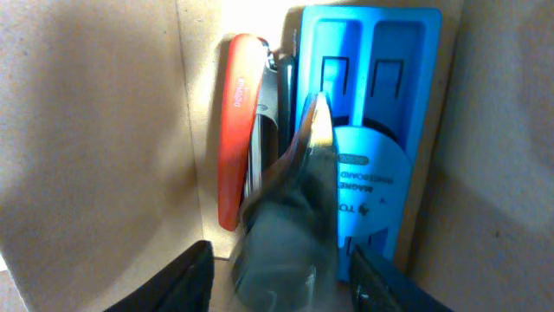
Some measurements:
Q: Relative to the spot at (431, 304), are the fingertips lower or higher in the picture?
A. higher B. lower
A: A
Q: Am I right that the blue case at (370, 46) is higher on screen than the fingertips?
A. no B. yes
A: B
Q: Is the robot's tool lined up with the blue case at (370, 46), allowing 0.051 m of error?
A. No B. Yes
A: A
